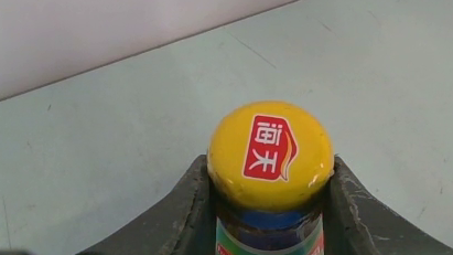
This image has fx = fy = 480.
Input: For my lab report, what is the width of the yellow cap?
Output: 3.2 cm
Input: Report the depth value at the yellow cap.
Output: 11.9 cm
